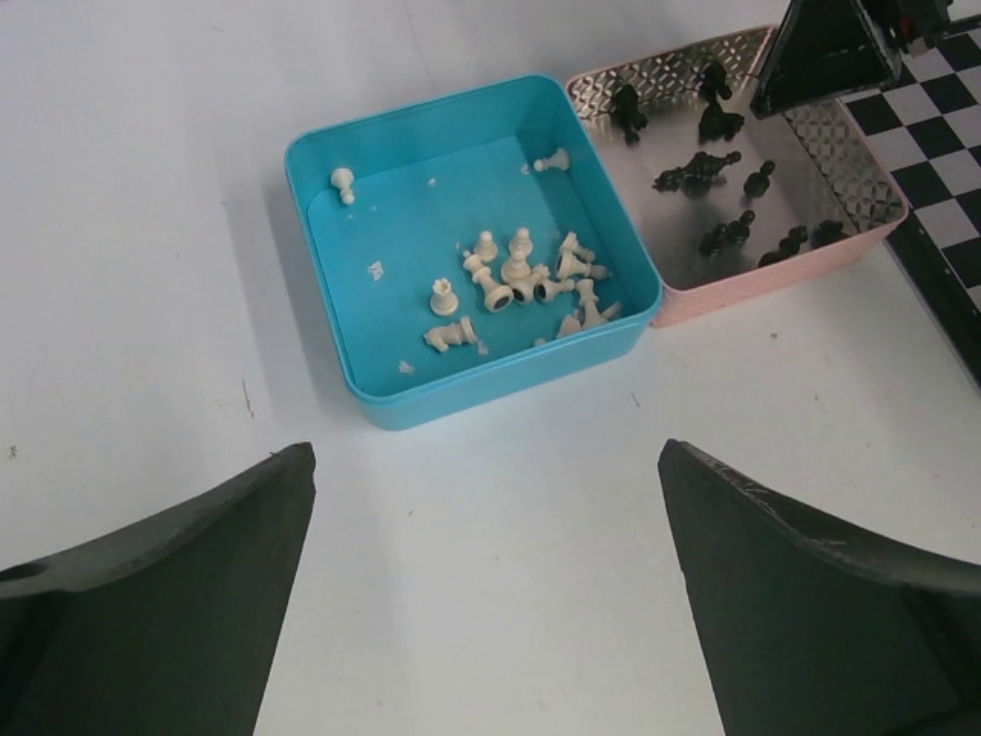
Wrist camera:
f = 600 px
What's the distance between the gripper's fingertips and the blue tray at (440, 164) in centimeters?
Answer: I estimate 32.5 cm.
